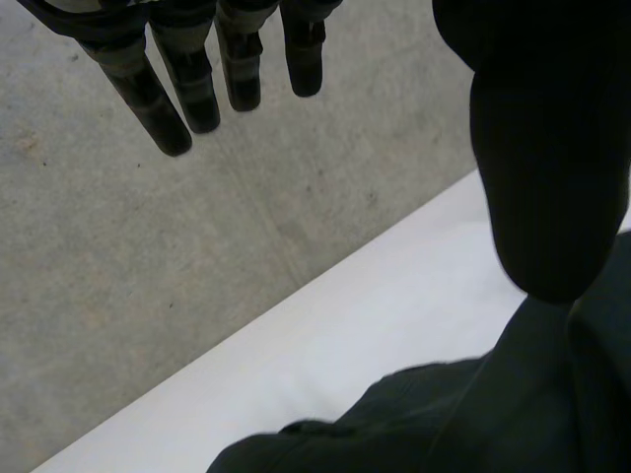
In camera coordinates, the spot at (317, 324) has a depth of 547 mm.
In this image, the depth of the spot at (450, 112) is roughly 841 mm.
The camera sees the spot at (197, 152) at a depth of 632 mm.
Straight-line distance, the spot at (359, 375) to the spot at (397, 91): 597 mm.
